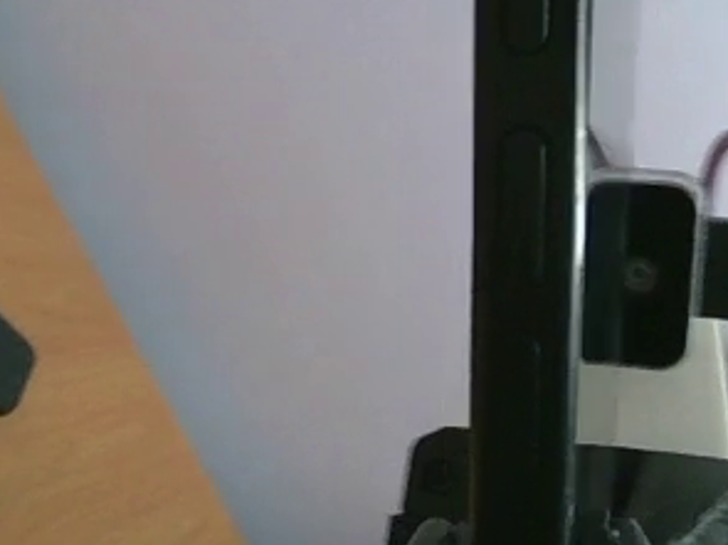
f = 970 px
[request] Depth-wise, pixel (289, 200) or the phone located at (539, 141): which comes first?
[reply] The phone located at (539, 141)
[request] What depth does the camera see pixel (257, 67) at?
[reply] ~79.0 centimeters
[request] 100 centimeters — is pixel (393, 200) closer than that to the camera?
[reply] Yes
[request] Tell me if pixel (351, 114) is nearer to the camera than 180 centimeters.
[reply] Yes
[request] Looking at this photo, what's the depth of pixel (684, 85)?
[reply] ~72.1 centimeters
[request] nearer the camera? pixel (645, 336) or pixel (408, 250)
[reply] Pixel (645, 336)
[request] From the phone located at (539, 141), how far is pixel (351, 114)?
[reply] ~71.3 centimeters
